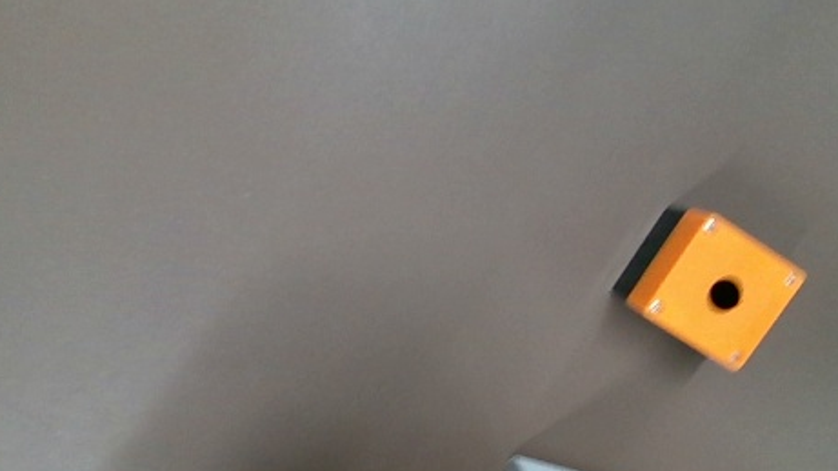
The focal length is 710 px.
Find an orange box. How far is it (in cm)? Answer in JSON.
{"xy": [704, 280], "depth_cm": 43.2}
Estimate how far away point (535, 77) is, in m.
0.455
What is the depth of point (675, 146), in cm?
47.1
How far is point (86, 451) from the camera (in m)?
0.503
